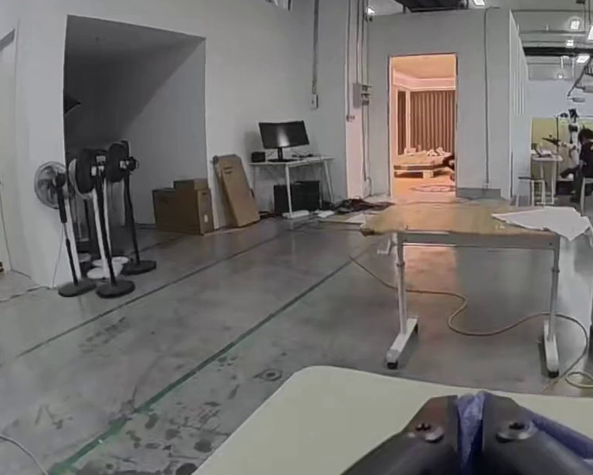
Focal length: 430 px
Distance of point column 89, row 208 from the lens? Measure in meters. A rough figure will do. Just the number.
5.05

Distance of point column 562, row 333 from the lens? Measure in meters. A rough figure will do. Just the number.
2.05

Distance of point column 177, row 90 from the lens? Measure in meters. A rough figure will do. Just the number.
5.45

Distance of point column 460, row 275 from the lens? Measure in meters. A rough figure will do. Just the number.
3.31

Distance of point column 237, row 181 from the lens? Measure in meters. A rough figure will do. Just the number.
5.64

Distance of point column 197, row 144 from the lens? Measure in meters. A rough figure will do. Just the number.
5.45

